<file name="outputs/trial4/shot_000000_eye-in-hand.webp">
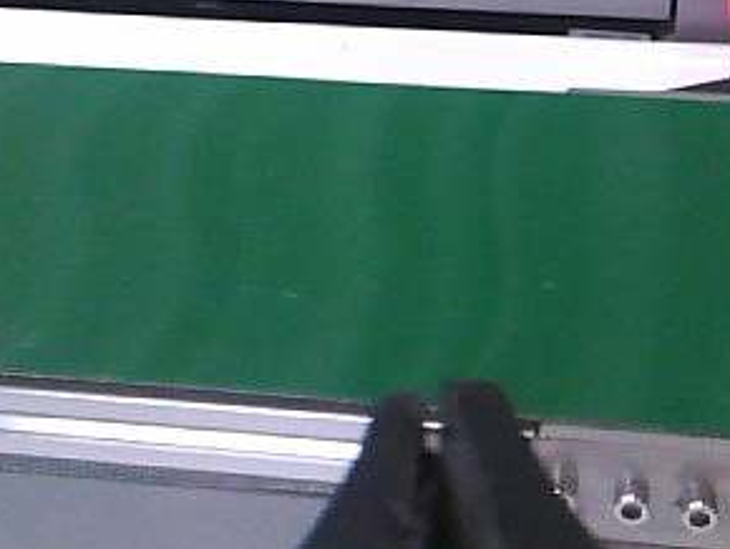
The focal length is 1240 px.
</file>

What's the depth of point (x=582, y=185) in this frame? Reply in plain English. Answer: Judging by eye, point (x=582, y=185) is 34.1 centimeters from the camera.
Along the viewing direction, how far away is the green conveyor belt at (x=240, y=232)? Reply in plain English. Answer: The green conveyor belt at (x=240, y=232) appears at a camera distance of 32.8 centimeters.
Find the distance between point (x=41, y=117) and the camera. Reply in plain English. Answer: From the lens, point (x=41, y=117) is about 38.3 centimeters away.
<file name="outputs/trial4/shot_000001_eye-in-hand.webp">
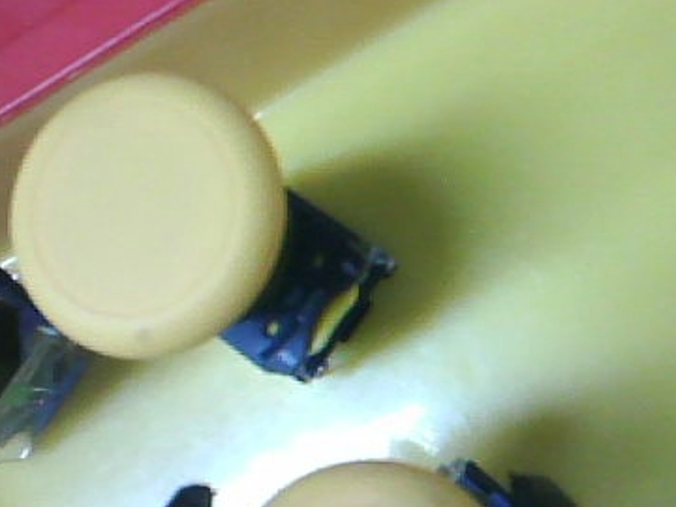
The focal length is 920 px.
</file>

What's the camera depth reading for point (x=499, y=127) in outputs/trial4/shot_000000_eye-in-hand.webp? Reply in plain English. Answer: From where the picture was taken, point (x=499, y=127) in outputs/trial4/shot_000000_eye-in-hand.webp is about 36.9 centimeters away.
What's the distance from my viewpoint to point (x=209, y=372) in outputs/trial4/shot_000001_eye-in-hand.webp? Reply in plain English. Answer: The distance from the camera to point (x=209, y=372) in outputs/trial4/shot_000001_eye-in-hand.webp is 19.9 centimeters.
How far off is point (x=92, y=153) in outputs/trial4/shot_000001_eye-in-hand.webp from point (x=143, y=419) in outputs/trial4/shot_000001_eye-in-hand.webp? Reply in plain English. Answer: A straight line from point (x=143, y=419) in outputs/trial4/shot_000001_eye-in-hand.webp to point (x=92, y=153) in outputs/trial4/shot_000001_eye-in-hand.webp would be 9.1 centimeters long.
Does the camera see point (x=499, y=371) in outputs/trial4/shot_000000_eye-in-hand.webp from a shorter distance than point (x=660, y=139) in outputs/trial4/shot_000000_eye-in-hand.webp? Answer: yes
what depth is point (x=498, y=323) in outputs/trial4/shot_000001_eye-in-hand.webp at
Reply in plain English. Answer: The distance between the lens and point (x=498, y=323) in outputs/trial4/shot_000001_eye-in-hand.webp is 18.7 centimeters.
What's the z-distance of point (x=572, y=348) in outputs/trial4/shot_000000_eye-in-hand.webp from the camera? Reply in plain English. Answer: The distance between the lens and point (x=572, y=348) in outputs/trial4/shot_000000_eye-in-hand.webp is 28.4 centimeters.
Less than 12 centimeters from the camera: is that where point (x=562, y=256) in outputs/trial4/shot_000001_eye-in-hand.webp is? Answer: no
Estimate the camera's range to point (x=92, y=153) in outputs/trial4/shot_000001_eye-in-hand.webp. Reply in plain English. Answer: Judging by eye, point (x=92, y=153) in outputs/trial4/shot_000001_eye-in-hand.webp is 12.5 centimeters from the camera.
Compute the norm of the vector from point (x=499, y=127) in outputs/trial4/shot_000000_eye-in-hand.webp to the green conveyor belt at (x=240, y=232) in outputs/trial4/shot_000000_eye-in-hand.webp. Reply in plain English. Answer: In the real scene, point (x=499, y=127) in outputs/trial4/shot_000000_eye-in-hand.webp and the green conveyor belt at (x=240, y=232) in outputs/trial4/shot_000000_eye-in-hand.webp are separated by 9.0 centimeters, point to point.
